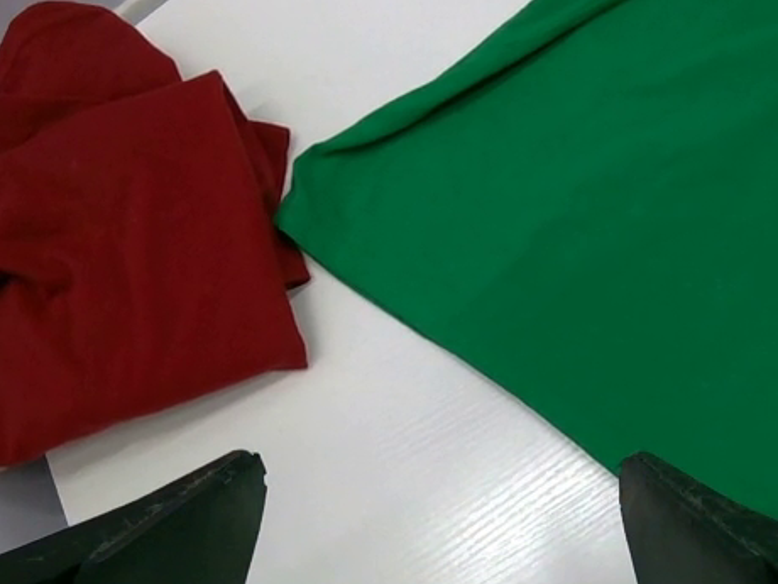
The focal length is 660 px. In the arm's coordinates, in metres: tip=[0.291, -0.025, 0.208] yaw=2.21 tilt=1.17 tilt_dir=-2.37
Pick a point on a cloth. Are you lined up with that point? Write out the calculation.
Cloth: at (105, 273)
Going straight down, the gripper lands at: (568, 518)
Gap right in the picture ≈ -0.243 m
Gap up in the picture ≈ 0.137 m
Picture right, in the arm's axes = (cos(yaw), sin(yaw)) = (cos(2.21), sin(2.21)) = (-0.597, 0.803)
Picture up, in the arm's axes = (-sin(yaw), cos(yaw)) = (-0.803, -0.597)
Move = gap right × picture right + gap up × picture up = -0.243 × (-0.597, 0.803) + 0.137 × (-0.803, -0.597) = (0.035, -0.277) m
Goal = tip + move = (0.291, -0.025) + (0.035, -0.277) = (0.326, -0.302) m
Length of the move = √(0.035² + (-0.277)²) = 0.279 m
Lined up (within 0.02 m)? 0.279 ≥ 0.02, so no
